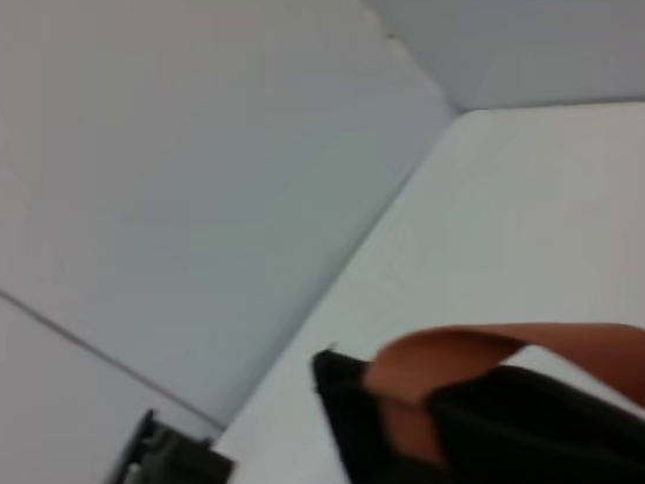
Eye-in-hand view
Please tell me the depth of the point at (166,258) as seen from the camera. Report lengths in mm. Number only.
676
How far away does the point at (110,72) sit from the point where this was shot (mm)? Number only.
628
In this image, which is closer: the point at (131,415) or the point at (519,271)?
point at (519,271)
The point at (96,125) vs the point at (456,102), which is nearer the lens?
point at (96,125)
What's the depth of the point at (426,114) in this frame (mm)? Number only.
769
